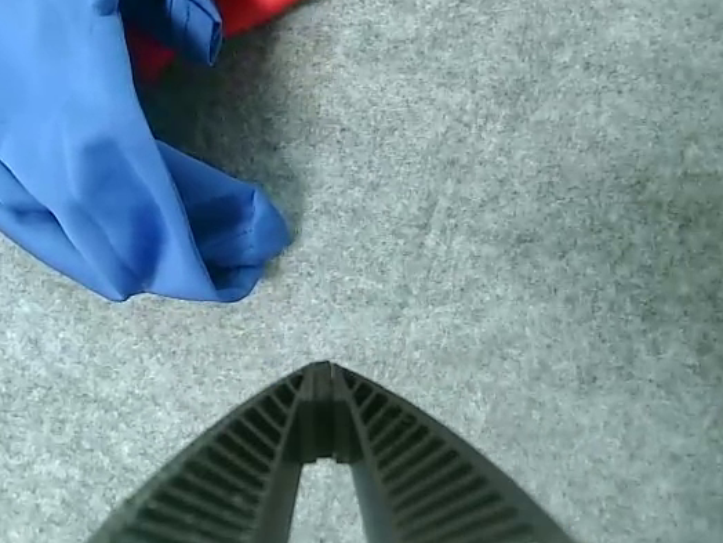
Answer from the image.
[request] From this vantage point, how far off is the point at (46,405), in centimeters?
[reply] 30.7
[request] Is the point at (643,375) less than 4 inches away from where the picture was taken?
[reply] nope
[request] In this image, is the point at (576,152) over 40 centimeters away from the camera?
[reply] nope
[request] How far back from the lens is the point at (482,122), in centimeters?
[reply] 27.4
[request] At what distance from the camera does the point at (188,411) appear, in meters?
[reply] 0.296
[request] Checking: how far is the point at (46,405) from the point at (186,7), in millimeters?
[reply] 200
